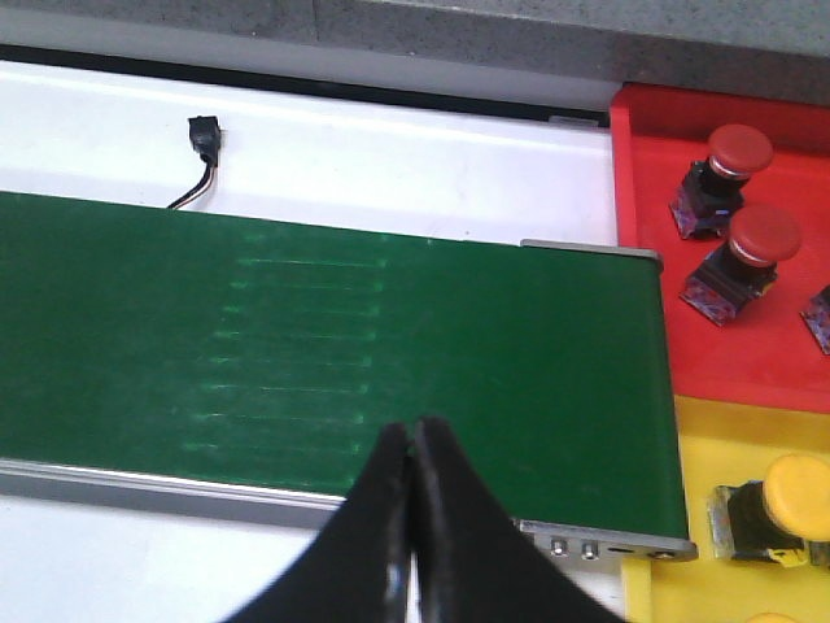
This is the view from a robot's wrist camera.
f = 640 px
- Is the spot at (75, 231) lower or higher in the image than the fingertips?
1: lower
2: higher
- 2
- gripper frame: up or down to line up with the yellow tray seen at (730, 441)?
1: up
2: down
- 2
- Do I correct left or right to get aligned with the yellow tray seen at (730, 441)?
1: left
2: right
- 2
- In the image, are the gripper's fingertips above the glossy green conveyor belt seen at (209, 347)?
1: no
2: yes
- 1
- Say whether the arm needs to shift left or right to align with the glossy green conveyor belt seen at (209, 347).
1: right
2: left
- 2
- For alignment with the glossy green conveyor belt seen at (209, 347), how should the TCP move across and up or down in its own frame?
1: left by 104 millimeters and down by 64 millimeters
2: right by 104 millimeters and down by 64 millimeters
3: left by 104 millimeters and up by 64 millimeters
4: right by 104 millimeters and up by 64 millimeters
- 1
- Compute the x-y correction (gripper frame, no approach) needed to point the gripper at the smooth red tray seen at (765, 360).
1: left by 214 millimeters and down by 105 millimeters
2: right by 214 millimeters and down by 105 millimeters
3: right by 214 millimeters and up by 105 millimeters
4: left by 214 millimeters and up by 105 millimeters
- 2
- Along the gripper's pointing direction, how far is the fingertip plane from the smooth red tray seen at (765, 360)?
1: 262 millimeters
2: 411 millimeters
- 1
